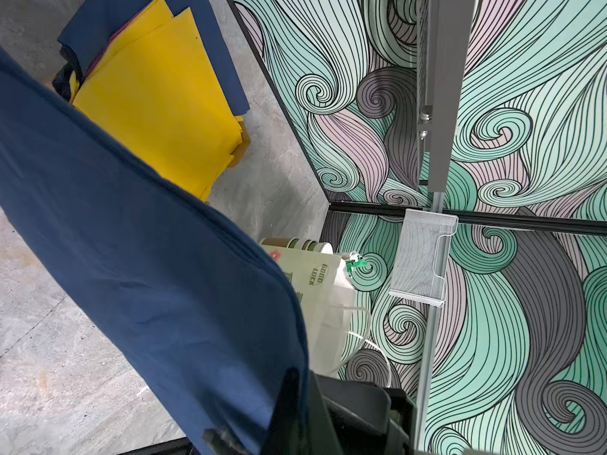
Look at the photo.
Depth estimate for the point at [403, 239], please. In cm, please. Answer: 84.0
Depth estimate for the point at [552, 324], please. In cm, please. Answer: 70.0
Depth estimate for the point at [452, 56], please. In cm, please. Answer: 34.2
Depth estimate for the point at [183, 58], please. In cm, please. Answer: 34.2
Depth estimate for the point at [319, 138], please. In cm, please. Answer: 79.2
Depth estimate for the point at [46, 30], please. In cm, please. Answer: 26.5
